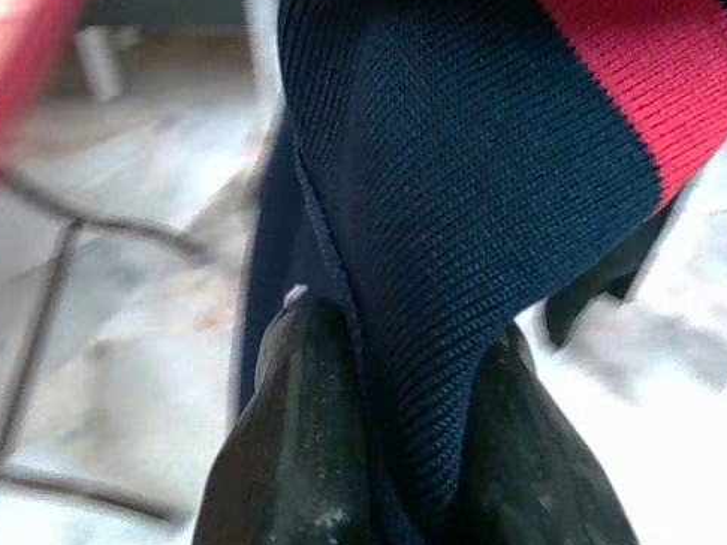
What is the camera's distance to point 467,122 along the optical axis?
63 millimetres

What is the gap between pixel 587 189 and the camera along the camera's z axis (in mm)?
62

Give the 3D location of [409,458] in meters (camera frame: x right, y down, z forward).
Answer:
(0.005, 0.019, 0.060)

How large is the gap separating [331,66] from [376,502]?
50 millimetres

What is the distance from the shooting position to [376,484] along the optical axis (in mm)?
61

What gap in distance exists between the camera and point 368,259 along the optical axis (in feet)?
0.219

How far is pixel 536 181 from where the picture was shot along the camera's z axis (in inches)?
2.43

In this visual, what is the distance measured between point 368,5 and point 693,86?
35mm

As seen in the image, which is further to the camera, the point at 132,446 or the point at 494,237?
the point at 132,446

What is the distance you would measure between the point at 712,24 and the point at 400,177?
0.034 meters

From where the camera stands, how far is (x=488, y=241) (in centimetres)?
6.1

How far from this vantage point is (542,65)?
6.2 cm

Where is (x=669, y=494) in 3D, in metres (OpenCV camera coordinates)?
(0.412, 0.300, 0.818)

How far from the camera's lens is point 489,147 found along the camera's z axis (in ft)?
0.205

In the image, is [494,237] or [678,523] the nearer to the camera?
[494,237]

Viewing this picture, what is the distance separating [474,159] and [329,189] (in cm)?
2.2

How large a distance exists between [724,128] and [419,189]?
0.107ft

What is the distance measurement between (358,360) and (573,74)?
0.037 meters

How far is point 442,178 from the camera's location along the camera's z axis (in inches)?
2.47

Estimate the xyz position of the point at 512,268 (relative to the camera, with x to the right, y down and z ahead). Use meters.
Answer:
(0.015, 0.000, 0.061)
